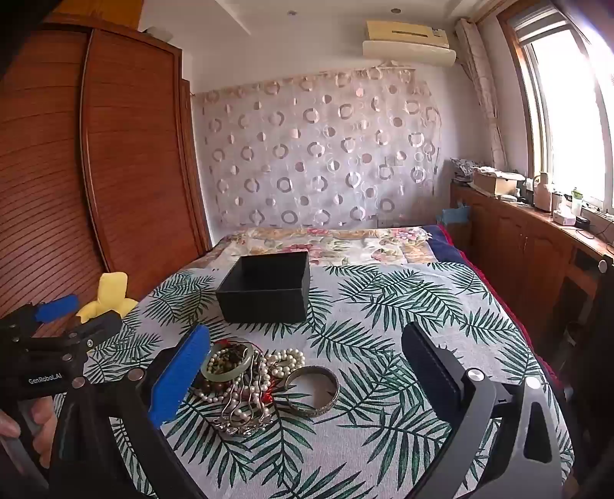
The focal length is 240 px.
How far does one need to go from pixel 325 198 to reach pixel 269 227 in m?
0.63

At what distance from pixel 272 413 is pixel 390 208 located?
2.15 meters

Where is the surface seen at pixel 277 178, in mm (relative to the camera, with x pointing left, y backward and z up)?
(269, -2130, 756)

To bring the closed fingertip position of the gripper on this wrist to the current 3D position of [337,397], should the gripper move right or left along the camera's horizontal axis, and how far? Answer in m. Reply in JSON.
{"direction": "right", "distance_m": 0.031}

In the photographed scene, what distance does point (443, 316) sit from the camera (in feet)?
0.96

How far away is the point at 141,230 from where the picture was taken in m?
0.93

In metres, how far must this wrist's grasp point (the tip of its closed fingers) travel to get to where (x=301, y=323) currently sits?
0.21

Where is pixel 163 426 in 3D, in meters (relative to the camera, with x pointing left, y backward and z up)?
(0.155, -0.173, -0.182)

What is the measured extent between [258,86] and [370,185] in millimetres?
1439

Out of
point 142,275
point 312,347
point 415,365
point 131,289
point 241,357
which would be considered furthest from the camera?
point 142,275

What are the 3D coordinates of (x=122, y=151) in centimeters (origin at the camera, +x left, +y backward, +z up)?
(83.6, -74.7, 49.1)

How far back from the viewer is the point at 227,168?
2.14m

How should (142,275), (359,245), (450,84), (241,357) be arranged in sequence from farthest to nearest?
(450,84)
(359,245)
(142,275)
(241,357)

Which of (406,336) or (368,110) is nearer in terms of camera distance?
(406,336)

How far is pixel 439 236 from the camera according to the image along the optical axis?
4.185ft

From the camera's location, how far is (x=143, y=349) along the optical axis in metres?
0.29

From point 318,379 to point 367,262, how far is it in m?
0.93

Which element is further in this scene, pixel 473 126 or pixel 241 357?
pixel 473 126

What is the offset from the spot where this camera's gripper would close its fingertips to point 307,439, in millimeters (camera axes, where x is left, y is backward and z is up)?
(0, -40, -128)

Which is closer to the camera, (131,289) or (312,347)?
(312,347)

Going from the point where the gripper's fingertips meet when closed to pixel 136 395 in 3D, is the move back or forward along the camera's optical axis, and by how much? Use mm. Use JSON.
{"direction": "back", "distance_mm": 77}

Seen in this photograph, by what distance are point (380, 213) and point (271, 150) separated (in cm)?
118.4

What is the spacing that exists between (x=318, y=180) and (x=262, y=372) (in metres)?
2.04

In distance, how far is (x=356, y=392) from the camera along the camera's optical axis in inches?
8.40

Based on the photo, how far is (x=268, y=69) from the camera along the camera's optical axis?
1.70 m

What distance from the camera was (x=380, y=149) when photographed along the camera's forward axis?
1878 mm

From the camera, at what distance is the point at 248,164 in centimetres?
210.4
